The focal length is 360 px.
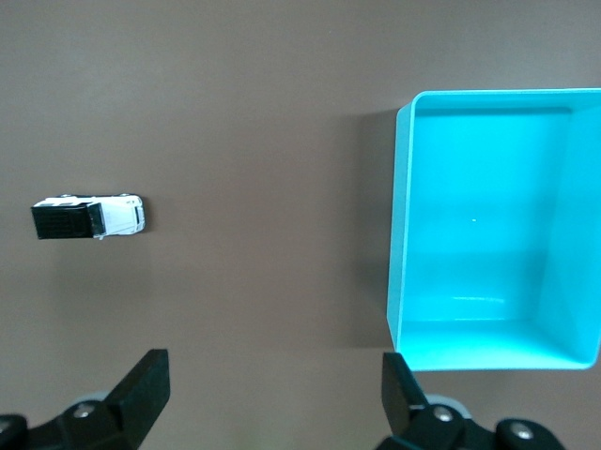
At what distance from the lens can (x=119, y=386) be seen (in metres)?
0.120

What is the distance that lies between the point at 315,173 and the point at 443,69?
0.663 ft

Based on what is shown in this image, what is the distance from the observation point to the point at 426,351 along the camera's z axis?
0.465 meters

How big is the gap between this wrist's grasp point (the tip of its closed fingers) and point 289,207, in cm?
33.6

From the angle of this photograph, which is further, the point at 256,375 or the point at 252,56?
the point at 256,375

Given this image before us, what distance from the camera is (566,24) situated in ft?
1.402

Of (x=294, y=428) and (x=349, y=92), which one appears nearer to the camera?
(x=349, y=92)

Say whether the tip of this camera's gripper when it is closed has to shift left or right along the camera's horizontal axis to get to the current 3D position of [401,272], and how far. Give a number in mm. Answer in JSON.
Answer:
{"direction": "right", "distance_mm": 124}

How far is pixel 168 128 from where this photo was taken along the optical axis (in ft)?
1.519

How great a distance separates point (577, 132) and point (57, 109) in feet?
2.150

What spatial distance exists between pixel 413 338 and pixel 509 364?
0.116 meters

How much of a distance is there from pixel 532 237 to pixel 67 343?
2.289 ft

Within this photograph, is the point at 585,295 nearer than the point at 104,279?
Yes

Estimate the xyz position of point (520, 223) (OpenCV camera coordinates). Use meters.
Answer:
(0.298, -0.004, 0.493)

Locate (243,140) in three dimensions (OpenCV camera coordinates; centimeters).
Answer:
(-7.6, -11.1, 46.6)

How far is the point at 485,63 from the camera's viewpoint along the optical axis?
0.439 meters

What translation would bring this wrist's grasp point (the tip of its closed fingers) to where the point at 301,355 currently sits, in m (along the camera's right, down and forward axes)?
(0.009, 0.137, 0.386)

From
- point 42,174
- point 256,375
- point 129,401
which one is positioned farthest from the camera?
point 256,375

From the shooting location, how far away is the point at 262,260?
0.509 m

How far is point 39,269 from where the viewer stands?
1.695 feet

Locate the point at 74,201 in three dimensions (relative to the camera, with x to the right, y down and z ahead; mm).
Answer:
(-289, -32, 456)

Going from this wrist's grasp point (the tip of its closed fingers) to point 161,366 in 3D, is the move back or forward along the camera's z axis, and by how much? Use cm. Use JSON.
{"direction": "back", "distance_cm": 2.1}

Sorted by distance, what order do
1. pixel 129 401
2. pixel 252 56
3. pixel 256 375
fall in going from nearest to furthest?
pixel 129 401, pixel 252 56, pixel 256 375

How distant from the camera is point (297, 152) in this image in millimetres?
470

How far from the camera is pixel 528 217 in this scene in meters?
0.491

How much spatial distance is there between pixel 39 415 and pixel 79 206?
0.390m

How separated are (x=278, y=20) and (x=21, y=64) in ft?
1.054
